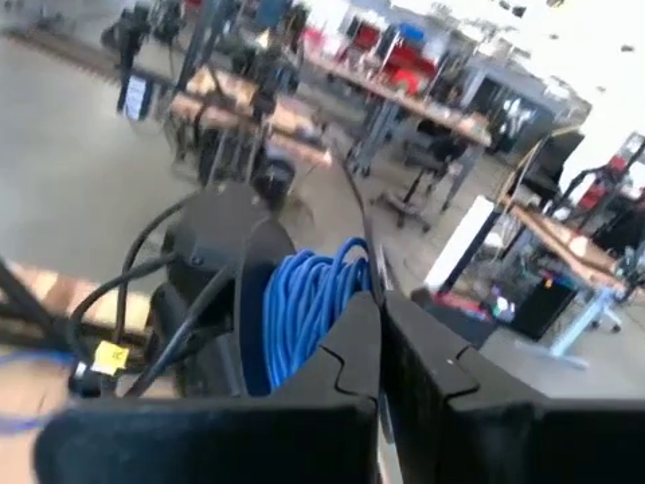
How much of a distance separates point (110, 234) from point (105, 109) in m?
1.980

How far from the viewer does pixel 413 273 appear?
11.623ft

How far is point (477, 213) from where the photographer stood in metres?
2.712

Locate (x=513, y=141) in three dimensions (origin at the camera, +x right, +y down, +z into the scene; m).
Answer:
(2.127, -1.111, 4.687)

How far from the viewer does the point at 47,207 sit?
8.111ft

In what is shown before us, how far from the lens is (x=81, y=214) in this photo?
8.312 feet

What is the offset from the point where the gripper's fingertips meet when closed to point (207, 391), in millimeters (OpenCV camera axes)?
(-93, 86, 190)

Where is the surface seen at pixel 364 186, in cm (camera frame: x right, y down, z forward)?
(48.2, -63.2, 486.6)

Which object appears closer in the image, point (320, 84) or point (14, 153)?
point (14, 153)

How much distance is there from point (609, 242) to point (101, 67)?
16.543ft

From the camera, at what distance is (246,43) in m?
2.868

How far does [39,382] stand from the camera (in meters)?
0.638

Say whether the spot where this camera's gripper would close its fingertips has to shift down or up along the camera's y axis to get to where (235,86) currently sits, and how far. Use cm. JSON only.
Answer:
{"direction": "up", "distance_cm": 89.5}

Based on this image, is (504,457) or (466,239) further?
(466,239)

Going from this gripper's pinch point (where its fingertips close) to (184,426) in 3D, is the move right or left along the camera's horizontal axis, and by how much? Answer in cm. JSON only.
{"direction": "left", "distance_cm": 2.5}

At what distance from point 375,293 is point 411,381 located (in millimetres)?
30

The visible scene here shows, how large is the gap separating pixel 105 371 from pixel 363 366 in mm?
707

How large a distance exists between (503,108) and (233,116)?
3.676 m

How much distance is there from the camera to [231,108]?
2.185m

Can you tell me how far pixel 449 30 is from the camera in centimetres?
483.3

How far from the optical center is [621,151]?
357.7cm

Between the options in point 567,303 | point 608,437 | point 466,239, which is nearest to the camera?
point 608,437

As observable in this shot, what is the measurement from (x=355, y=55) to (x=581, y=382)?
3.953 m

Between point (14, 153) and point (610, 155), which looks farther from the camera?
point (610, 155)

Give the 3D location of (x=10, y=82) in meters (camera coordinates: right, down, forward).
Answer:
(-2.583, -1.317, 3.595)

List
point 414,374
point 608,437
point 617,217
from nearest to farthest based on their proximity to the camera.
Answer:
point 608,437 < point 414,374 < point 617,217

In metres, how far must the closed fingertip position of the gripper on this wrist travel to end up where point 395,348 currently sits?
0.027
